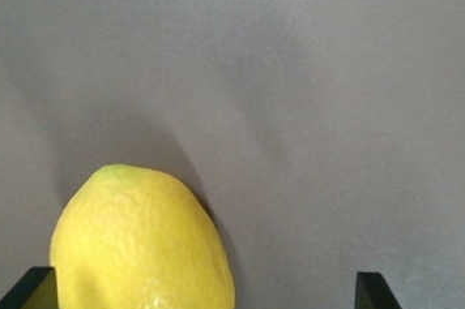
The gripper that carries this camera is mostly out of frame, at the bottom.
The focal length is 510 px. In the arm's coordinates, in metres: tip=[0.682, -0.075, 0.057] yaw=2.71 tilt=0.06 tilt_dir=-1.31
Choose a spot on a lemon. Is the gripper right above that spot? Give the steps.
Lemon: at (144, 273)
Where the gripper would land: (213, 270)
Error right in the image ≈ -0.021 m
Error up in the image ≈ 0.006 m
Image right, in the arm's axes = (cos(yaw), sin(yaw)) = (cos(2.71), sin(2.71)) = (-0.908, 0.418)
Image up, in the arm's axes = (-sin(yaw), cos(yaw)) = (-0.418, -0.908)
Move = error right · image right + error up · image up = -0.021 · (-0.908, 0.418) + 0.006 · (-0.418, -0.908) = (0.017, -0.014) m
Target = tip + move = (0.682, -0.075) + (0.017, -0.014) = (0.699, -0.089) m
Length of the move = √(0.017² + (-0.014)²) = 0.022 m
Lined up (within 0.02 m)? 0.022 ≥ 0.02, so no
